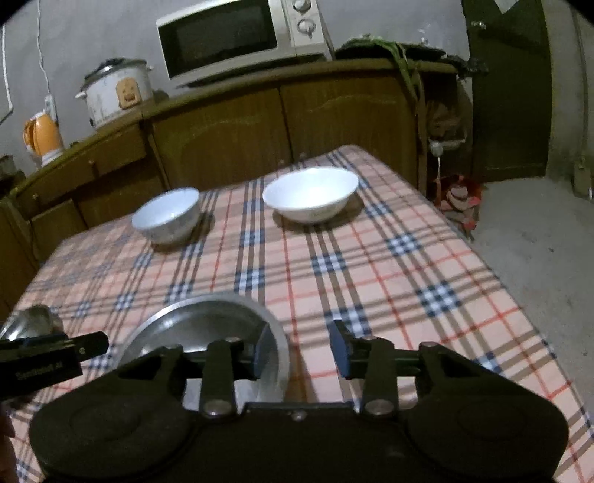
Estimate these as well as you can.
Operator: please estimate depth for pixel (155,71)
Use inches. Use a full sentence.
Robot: The camera sees pixel (155,71) at a depth of 34.1 inches.
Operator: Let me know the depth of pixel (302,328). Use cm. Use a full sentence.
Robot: Relative to the camera, pixel (302,328) sits at a depth of 26.4 centimeters.
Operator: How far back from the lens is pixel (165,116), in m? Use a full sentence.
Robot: Pixel (165,116) appears at a camera distance of 0.605 meters.
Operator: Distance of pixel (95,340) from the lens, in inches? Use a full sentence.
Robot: The z-distance from the camera to pixel (95,340) is 6.5 inches.
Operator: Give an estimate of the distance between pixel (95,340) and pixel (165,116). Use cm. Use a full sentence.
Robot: Pixel (95,340) and pixel (165,116) are 65.8 centimeters apart.
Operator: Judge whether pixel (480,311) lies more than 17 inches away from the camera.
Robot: no
